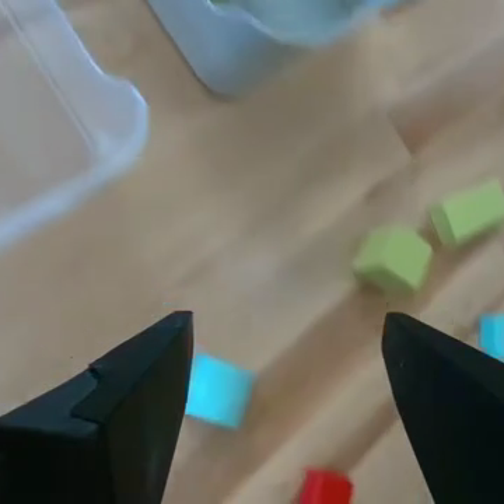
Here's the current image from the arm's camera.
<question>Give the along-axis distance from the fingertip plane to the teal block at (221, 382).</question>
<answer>It's 107 mm.</answer>
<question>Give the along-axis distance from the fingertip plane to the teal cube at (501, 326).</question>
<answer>It's 190 mm.</answer>
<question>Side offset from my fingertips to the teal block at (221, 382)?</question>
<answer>Close to 28 mm to the left.</answer>
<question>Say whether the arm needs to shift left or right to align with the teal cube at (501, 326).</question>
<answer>Pretty sure it's right.</answer>
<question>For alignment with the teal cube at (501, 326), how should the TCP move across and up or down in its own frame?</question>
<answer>It's 165 mm to the right and 102 mm down.</answer>
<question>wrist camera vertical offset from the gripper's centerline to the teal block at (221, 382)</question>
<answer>It's 90 mm down.</answer>
